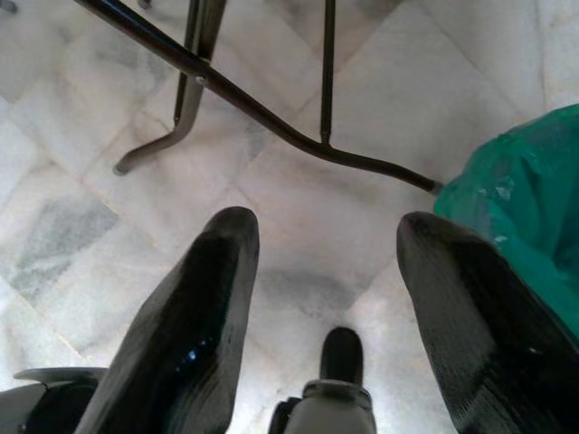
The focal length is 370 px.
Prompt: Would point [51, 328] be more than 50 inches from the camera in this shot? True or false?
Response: false

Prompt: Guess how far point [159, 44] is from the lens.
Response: It's about 14.0 inches away.

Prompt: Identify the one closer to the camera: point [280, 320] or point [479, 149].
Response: Should be point [479, 149].

